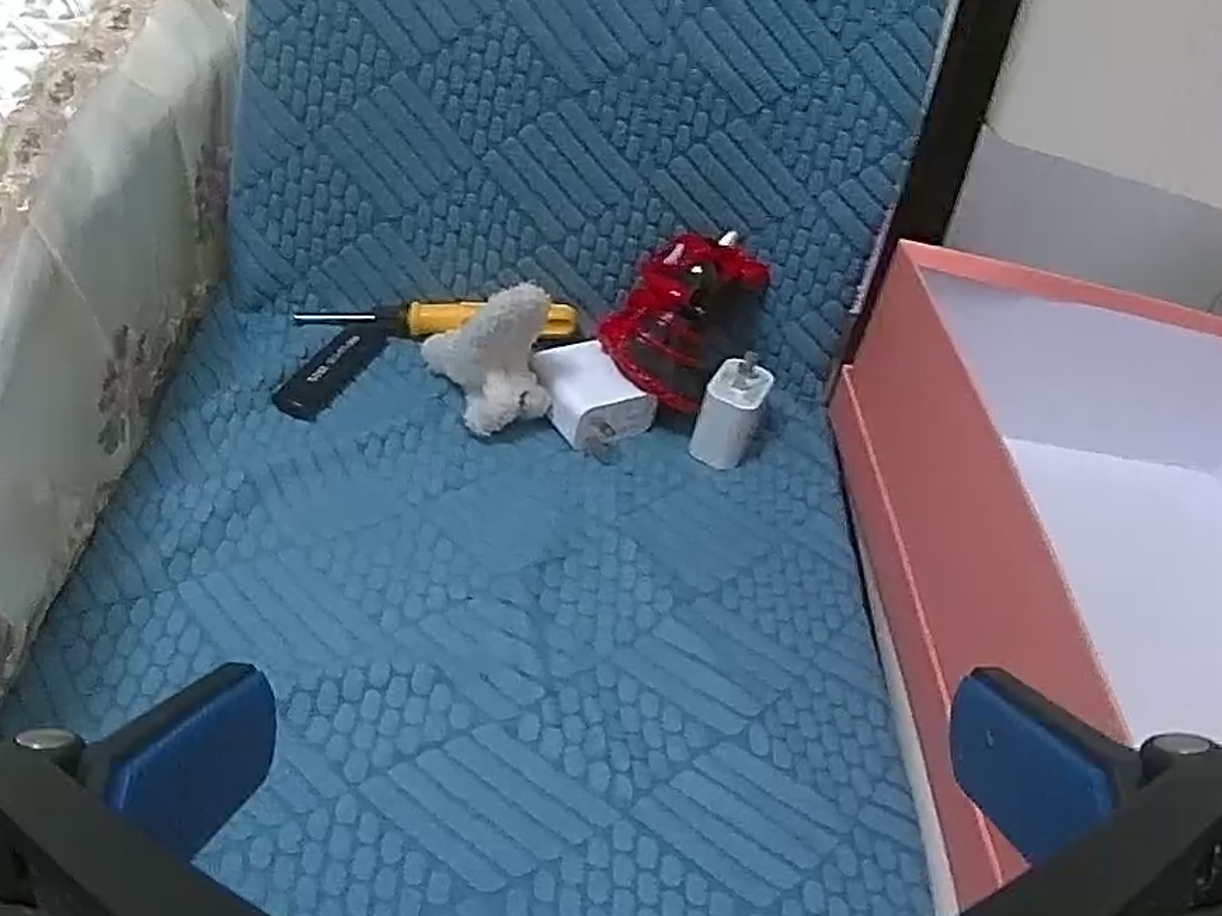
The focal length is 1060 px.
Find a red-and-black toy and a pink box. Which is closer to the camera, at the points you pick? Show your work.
Red-and-black toy: pixel (690, 307), depth ≈ 58.4 cm
Pink box: pixel (1111, 497), depth ≈ 64.5 cm
Depths: 58.4 < 64.5
Closer to the camera: red-and-black toy
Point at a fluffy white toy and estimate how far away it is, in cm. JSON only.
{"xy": [488, 358], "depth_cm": 54.1}
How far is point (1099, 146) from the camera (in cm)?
57.6
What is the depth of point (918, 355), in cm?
53.7
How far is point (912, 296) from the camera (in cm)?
55.4
